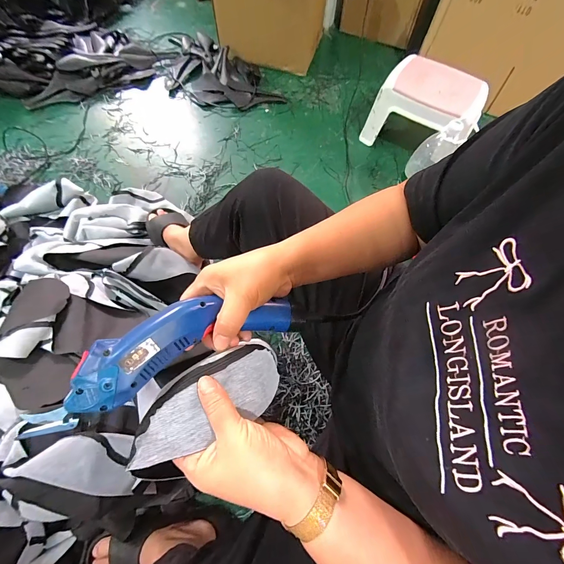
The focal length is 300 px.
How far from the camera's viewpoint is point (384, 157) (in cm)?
102.5

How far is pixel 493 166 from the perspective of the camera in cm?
23.2

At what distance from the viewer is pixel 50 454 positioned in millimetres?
434

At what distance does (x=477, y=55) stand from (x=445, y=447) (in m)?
1.356

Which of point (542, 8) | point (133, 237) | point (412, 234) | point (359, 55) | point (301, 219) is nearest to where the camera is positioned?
point (412, 234)

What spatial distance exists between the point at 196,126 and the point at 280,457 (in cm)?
113.3

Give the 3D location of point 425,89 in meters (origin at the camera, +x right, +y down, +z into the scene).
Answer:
(0.427, -0.572, 0.883)

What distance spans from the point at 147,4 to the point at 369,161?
1257 mm

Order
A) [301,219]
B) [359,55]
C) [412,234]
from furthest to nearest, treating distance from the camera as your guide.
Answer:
[359,55], [301,219], [412,234]

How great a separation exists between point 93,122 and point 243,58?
65.0 cm

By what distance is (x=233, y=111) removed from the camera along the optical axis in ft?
3.592

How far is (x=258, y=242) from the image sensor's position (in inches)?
18.66

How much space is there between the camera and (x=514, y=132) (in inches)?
8.78

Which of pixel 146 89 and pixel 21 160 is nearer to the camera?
pixel 21 160

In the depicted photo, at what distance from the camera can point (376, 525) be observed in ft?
0.736

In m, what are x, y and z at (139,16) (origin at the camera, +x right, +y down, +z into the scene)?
(-0.608, -1.136, 1.272)

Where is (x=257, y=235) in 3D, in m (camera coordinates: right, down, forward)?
(-0.038, -0.074, 0.473)

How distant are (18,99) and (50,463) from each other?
124.0cm

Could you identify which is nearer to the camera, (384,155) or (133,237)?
(133,237)

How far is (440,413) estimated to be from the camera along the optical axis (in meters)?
0.206

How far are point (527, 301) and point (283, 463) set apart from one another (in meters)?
0.202

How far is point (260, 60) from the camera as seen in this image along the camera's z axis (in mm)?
1272
